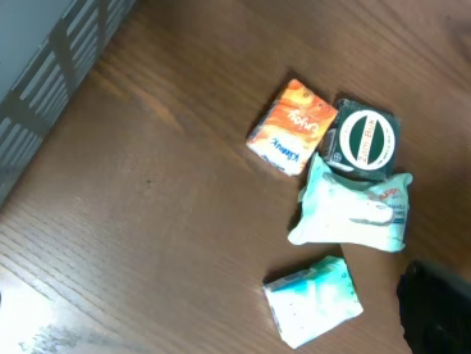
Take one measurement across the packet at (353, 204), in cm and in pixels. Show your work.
Real size ≈ 10.0 cm
Endpoints: (301, 199), (407, 211)
Size in the image = √((407 − 301)² + (211 − 199)²) = 107 px
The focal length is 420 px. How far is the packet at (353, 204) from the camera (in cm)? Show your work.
Distance = focal length × real size / size in the image = 420 × 10.0 / 107 = 39.3 cm
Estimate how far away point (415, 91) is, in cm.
43.0
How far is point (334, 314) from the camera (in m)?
0.355
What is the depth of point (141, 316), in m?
0.358
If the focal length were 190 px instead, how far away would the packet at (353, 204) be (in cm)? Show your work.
Distance = focal length × real size / size in the image = 190 × 10.0 / 107 = 17.8 cm
